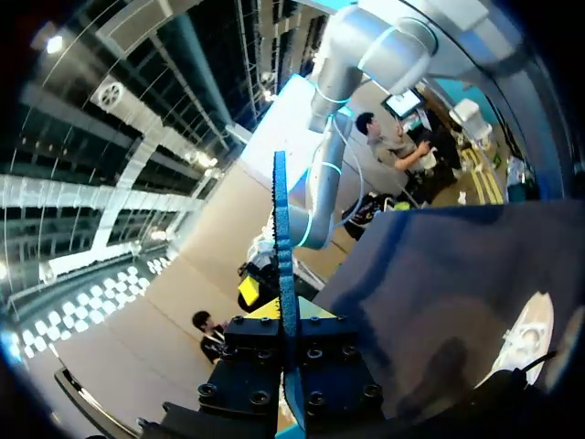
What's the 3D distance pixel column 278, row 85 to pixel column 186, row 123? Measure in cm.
Looks like 322.9 cm.
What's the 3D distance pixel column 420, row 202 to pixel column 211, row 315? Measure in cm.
Looks like 288.4 cm.
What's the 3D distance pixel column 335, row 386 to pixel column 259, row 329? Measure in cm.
Looks like 4.0 cm.
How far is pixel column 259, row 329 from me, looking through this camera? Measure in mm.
About 73 mm from the camera.
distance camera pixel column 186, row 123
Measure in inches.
The camera is 164.8 in from pixel column 186, row 123.
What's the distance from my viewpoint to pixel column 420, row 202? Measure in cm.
Its depth is about 180.5 cm.
